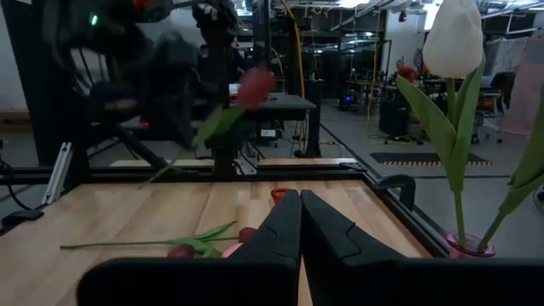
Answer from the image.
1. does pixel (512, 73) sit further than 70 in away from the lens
yes
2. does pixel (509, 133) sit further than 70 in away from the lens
yes
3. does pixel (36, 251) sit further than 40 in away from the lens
no
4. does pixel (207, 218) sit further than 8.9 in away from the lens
yes
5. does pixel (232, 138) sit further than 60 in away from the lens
no
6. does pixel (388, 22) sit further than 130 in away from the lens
yes
